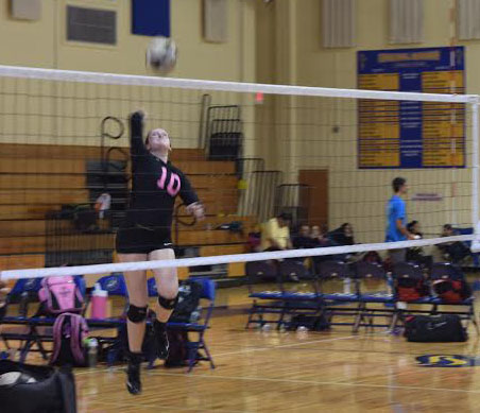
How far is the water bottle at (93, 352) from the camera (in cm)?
1091.4
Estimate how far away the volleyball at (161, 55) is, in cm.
864.8
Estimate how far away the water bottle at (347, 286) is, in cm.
1552.3
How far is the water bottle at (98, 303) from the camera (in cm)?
1191.4
